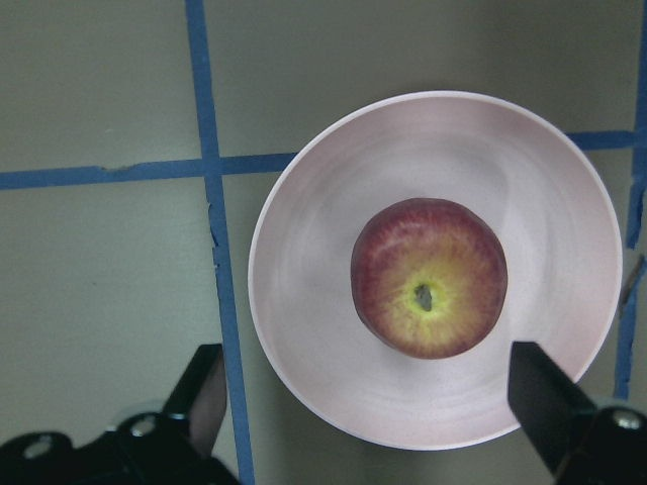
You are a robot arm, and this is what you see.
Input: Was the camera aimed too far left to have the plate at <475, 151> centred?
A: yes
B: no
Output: A: yes
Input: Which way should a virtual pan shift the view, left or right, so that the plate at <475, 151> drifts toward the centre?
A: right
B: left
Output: A: right
